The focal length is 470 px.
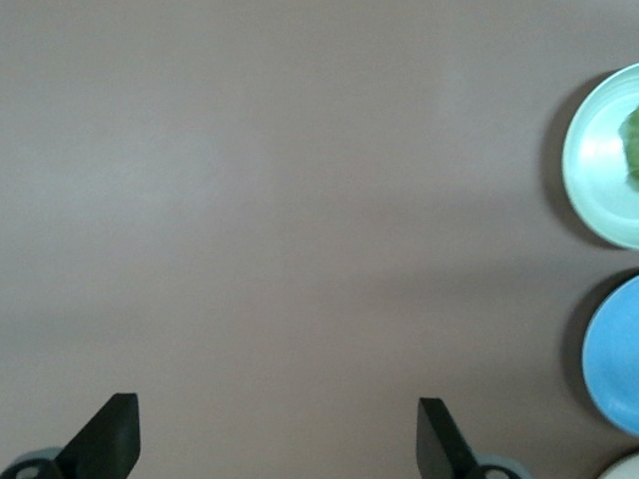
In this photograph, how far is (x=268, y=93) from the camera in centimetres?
51.0

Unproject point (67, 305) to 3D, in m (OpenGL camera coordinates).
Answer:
(-0.286, -0.075, -0.527)

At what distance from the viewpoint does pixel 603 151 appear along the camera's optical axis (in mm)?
528

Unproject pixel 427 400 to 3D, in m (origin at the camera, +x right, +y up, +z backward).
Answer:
(0.033, -0.050, -0.146)

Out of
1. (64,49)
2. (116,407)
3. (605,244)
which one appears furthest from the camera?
(605,244)

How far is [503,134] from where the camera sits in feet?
1.713

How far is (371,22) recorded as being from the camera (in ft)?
1.663

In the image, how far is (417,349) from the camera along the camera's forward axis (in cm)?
54.2

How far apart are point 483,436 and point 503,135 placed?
1.138 feet

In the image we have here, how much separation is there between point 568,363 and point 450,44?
1.264ft

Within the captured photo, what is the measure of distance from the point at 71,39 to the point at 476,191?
1.541 ft

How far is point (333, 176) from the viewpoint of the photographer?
52.1 centimetres

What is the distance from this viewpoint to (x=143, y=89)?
50.6 cm

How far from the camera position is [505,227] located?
0.531 m

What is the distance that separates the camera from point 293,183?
0.520m

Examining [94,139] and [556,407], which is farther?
[556,407]

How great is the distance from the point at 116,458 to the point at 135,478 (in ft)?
1.633

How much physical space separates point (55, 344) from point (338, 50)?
45.8 cm

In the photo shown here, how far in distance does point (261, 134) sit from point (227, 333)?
0.741ft

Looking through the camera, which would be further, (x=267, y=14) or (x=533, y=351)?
(x=533, y=351)

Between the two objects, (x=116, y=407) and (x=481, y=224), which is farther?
(x=481, y=224)

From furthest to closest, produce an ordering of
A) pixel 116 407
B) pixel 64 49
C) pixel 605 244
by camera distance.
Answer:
1. pixel 605 244
2. pixel 64 49
3. pixel 116 407

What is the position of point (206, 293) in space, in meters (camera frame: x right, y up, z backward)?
(-0.127, -0.060, -0.530)
